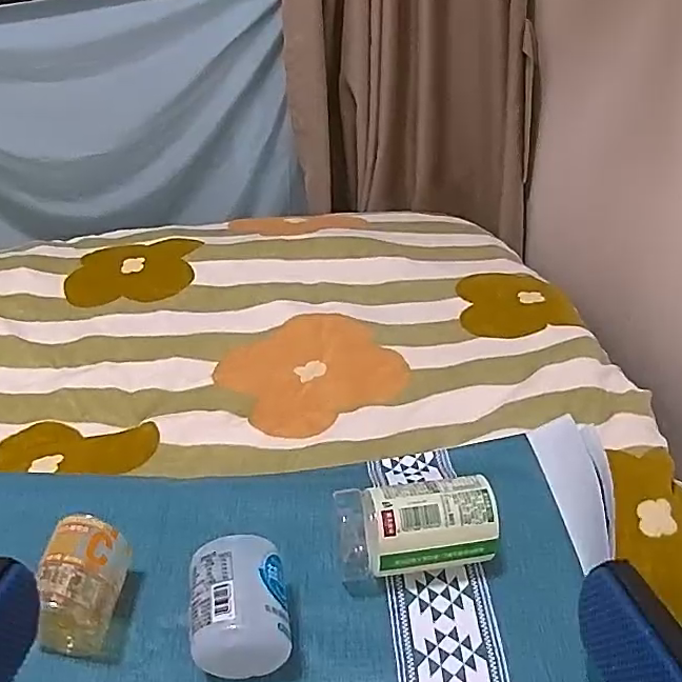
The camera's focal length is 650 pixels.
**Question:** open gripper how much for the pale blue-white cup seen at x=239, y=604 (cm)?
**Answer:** ~6.0 cm.

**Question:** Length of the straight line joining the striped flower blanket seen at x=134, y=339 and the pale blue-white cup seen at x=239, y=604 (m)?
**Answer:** ~0.745 m.

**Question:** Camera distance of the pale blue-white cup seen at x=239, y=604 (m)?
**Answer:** ~0.359 m.

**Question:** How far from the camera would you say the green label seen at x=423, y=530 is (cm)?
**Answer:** ~41.0 cm.

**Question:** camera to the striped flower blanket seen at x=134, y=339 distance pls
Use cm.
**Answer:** ~103.6 cm.

